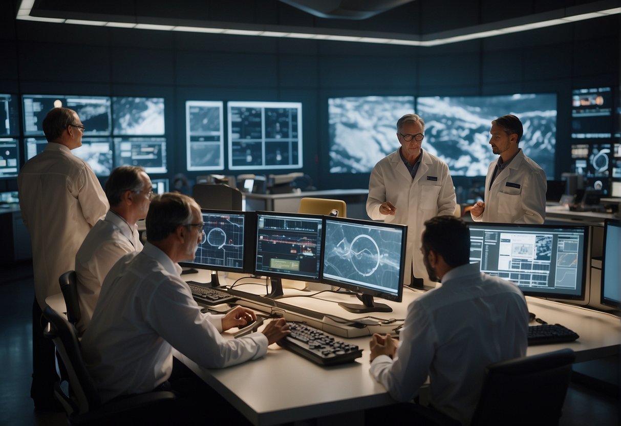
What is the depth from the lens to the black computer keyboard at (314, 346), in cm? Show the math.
Edge pixels: (287, 323), (361, 354)
Physical size across the view ≈ 29.4 cm
Size in the image = sqrt((361 - 287)^2 + (354 - 323)^2) = 80 px
Focal length ≈ 570 px
Depth = focal length * physical size / size in the image = 570 * 29.4 / 80 = 209.5 cm
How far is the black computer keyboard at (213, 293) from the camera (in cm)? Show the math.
Edge pixels: (188, 285), (236, 298)
Physical size across the view ≈ 24.9 cm
Size in the image = sqrt((236 - 188)^2 + (298 - 285)^2) = 50 px
Depth = focal length * physical size / size in the image = 570 * 24.9 / 50 = 283.9 cm
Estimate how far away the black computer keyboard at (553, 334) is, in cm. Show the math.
Edge pixels: (527, 338), (578, 335)
Physical size across the view ≈ 19.5 cm
Size in the image = sqrt((578 - 527)^2 + (338 - 335)^2) = 51 px
Depth = focal length * physical size / size in the image = 570 * 19.5 / 51 = 217.9 cm
